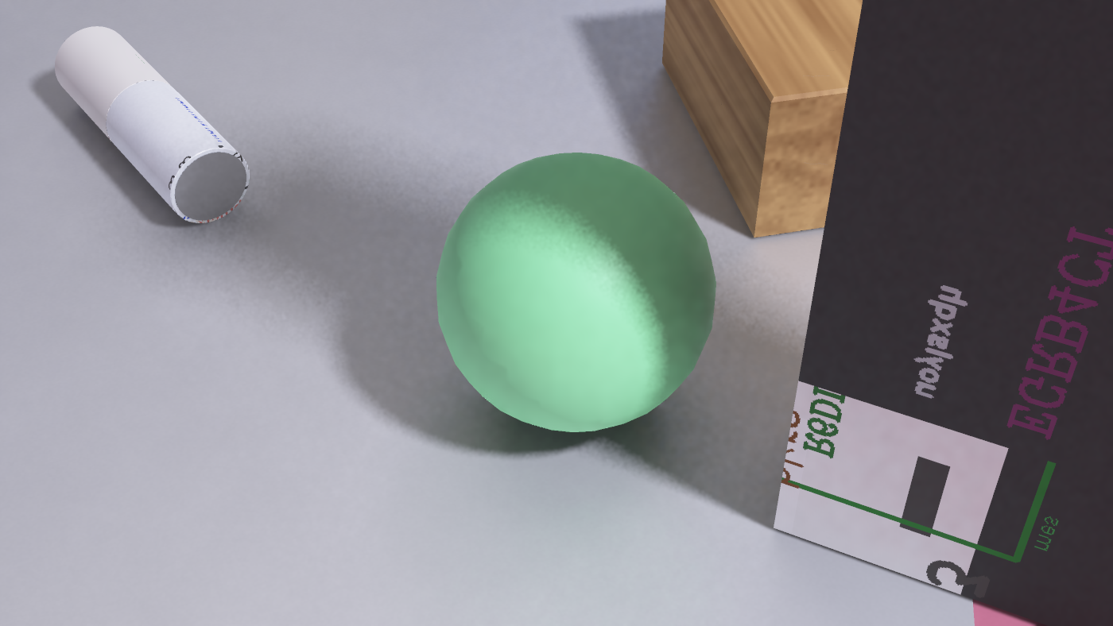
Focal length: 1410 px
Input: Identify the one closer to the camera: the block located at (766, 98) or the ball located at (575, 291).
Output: The ball.
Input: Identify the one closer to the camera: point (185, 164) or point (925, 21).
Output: Point (925, 21).
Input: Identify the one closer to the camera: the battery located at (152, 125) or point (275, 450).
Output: Point (275, 450).
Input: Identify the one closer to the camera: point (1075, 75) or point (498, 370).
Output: Point (1075, 75).
